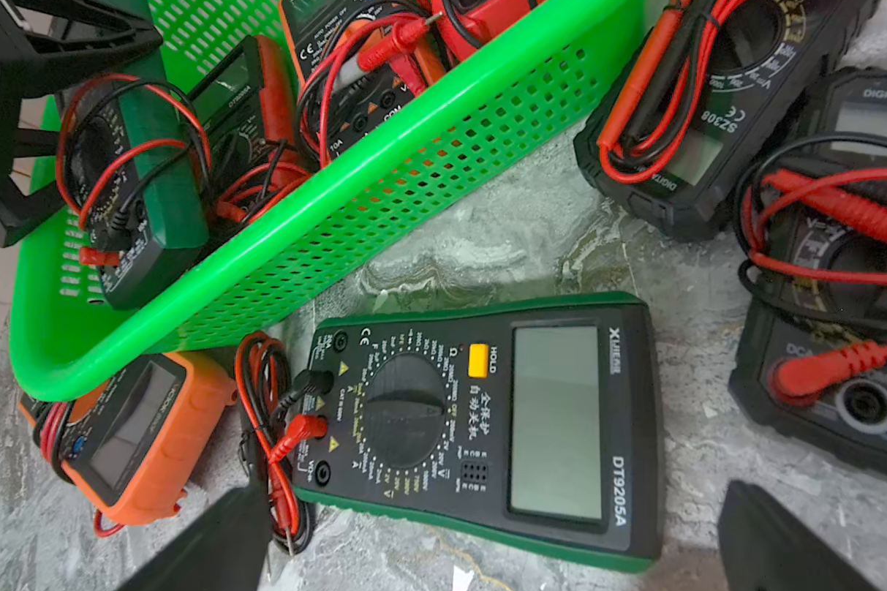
Imagine wiping the image blank with a sideways stroke beginning at the left border. Does the orange multimeter at (128, 441) vanish ahead of the centre point? Return JSON.
=> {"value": "yes"}
In the camera image, is it false that the green-edged multimeter at (489, 411) isn't on the orange multimeter at (128, 441)'s right? Return JSON.
=> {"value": "yes"}
